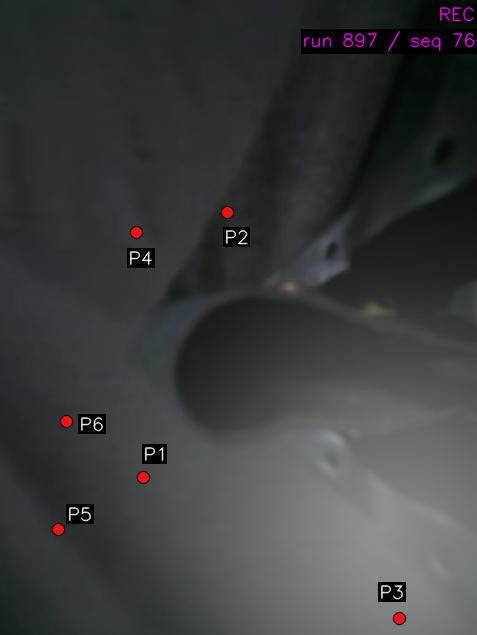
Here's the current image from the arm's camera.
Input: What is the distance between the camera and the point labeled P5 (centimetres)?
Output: Approx. 27.4 centimeters
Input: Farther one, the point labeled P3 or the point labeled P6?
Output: The point labeled P6
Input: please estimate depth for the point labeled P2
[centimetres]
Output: Approx. 25.7 centimeters
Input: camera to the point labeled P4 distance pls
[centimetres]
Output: Approx. 28.5 centimeters
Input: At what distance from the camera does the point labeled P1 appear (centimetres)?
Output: Approx. 26.0 centimeters
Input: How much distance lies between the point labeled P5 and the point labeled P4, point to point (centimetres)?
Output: Approx. 16.9 centimeters
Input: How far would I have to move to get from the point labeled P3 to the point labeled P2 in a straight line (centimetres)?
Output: Approx. 20.8 centimeters
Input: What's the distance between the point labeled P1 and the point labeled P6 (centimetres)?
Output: Approx. 5.7 centimeters
